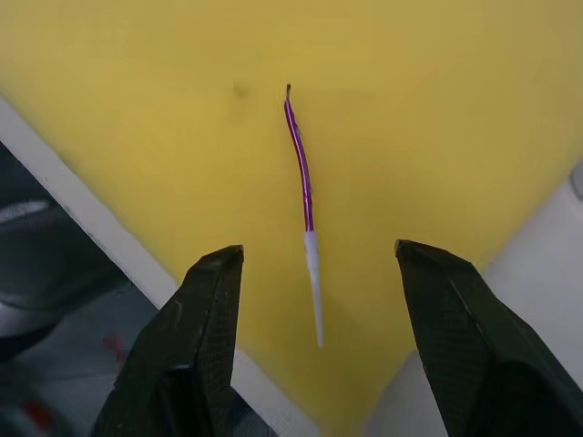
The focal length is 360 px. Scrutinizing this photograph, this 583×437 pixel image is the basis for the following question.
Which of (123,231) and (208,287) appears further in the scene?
(123,231)

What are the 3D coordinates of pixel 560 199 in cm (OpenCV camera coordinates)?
(12.2, -1.1, 15.7)

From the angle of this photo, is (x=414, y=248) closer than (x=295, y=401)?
Yes

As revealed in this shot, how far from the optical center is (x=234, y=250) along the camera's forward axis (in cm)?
9.8

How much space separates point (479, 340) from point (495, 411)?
1.3 centimetres

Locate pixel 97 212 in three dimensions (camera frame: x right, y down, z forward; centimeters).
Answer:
(-8.0, -0.4, 14.3)

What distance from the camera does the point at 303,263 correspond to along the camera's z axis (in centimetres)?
13.4

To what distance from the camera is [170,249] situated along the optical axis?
5.66 inches

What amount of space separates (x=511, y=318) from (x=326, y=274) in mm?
72

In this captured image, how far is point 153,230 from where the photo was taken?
144 mm

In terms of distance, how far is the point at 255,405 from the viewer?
135mm

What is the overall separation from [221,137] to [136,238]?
5.4 centimetres

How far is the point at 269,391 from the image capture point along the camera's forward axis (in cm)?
13.4

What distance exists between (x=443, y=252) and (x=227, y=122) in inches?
3.96

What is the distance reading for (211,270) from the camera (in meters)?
0.081

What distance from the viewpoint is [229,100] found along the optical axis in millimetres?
146

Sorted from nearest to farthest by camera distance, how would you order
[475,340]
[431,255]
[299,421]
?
[475,340] < [431,255] < [299,421]

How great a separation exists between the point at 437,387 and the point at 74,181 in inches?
5.88

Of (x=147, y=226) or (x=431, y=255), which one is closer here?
(x=431, y=255)

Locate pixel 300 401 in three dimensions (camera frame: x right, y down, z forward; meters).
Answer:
(0.003, 0.068, 0.134)

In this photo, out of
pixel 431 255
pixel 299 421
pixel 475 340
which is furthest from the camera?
pixel 299 421

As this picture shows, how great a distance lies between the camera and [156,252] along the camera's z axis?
0.144m

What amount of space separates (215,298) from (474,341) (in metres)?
0.050
